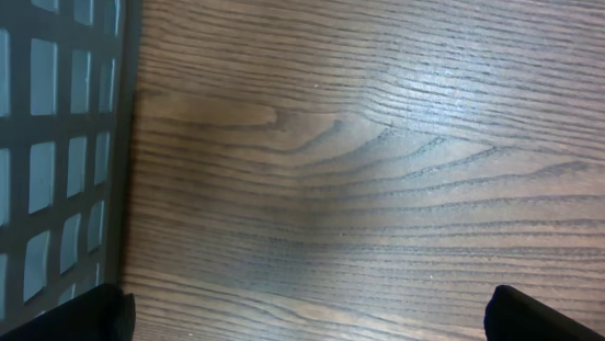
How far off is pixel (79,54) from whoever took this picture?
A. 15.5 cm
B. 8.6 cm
A. 15.5 cm
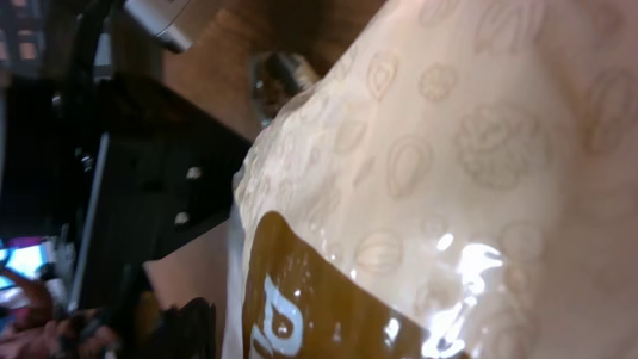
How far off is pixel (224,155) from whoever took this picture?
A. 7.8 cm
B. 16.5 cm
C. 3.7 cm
B. 16.5 cm
